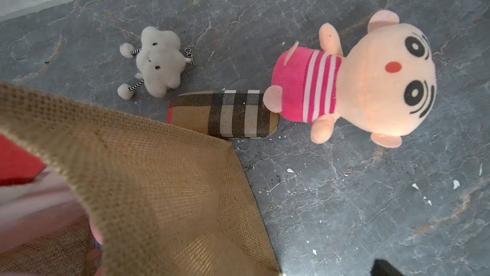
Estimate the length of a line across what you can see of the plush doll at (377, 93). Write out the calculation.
Physical size: about 13.3 cm
Edges: (317, 50), (419, 124)
Size in the image = sqrt((419 - 317)^2 + (124 - 50)^2) = 126 px
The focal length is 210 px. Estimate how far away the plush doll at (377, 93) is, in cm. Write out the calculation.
Depth = focal length * physical size / size in the image = 210 * 13.3 / 126 = 22.2 cm
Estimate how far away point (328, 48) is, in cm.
24.8
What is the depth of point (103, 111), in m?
0.100
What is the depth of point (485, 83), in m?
0.278
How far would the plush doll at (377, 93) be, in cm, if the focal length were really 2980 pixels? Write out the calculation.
Depth = focal length * physical size / size in the image = 2980 * 13.3 / 126 = 314.6 cm
